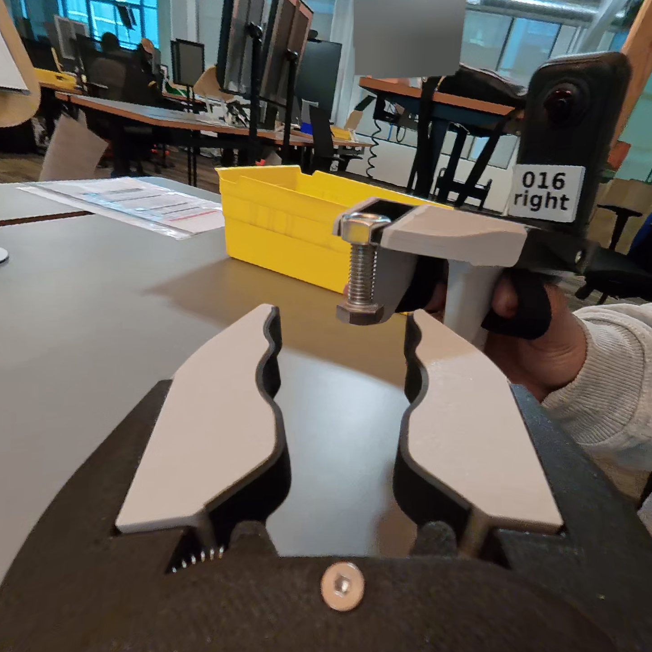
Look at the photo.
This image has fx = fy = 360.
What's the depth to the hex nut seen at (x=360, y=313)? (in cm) 12.9 cm
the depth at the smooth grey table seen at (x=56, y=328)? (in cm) 29.6 cm
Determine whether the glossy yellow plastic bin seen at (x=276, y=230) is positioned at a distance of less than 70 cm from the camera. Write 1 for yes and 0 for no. 1
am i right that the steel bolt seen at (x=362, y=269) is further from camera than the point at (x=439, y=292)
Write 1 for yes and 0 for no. 0
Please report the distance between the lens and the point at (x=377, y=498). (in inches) 8.0 in
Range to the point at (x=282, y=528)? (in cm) 18.0 cm
